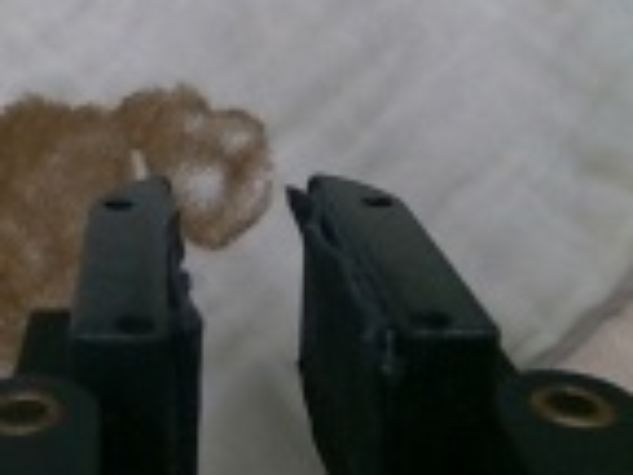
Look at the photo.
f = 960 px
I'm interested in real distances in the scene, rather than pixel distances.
How far does the spot at pixel (15,464) sit from the spot at pixel (182,41)? Reply in plain English.
The spot at pixel (182,41) and the spot at pixel (15,464) sit about 9.3 centimetres from each other.
Quick sanity check: the spot at pixel (15,464) more than 11 centimetres out from the camera? Yes or no?
No
Give an estimate of the distance between the spot at pixel (551,472) and the spot at pixel (221,134). Reply in plain English.
The actual distance between the spot at pixel (551,472) and the spot at pixel (221,134) is close to 8.4 centimetres.
Quick one: depth of the spot at pixel (265,371)? Reply in plain English.
The distance from the camera to the spot at pixel (265,371) is 10.7 centimetres.
Depth of the spot at pixel (551,472) from the viewer? Reply in plain English.
The camera sees the spot at pixel (551,472) at a depth of 6.5 centimetres.
Guess how far the spot at pixel (182,41) is from the lens. Reply in plain English.
The distance from the camera to the spot at pixel (182,41) is 14.3 centimetres.
Roughly how far is the spot at pixel (226,323) from the spot at pixel (265,371) in the actual scene? Reply in plain English.
The spot at pixel (226,323) and the spot at pixel (265,371) sit about 0.9 centimetres from each other.
At what distance from the camera does the spot at pixel (437,142) appear? Reply in plain English.
The range from the camera to the spot at pixel (437,142) is 14.0 centimetres.
